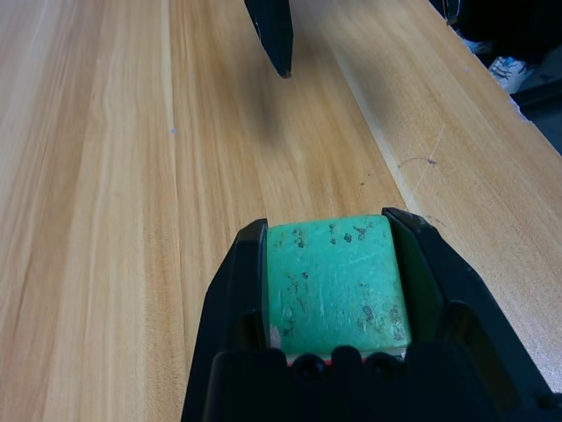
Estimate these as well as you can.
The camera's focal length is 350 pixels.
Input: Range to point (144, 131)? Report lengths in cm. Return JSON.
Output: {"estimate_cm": 27}
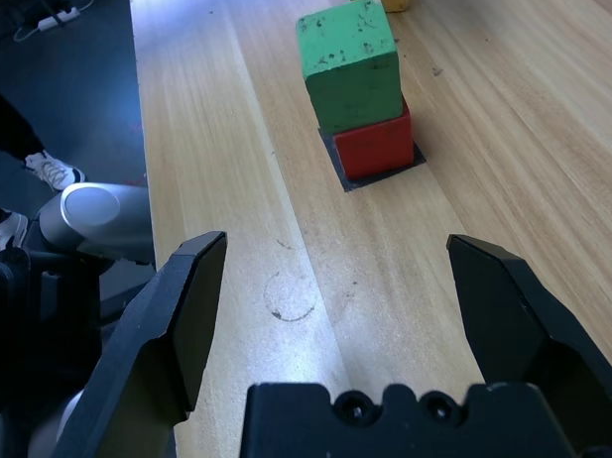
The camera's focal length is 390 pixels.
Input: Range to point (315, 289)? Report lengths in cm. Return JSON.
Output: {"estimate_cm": 20}
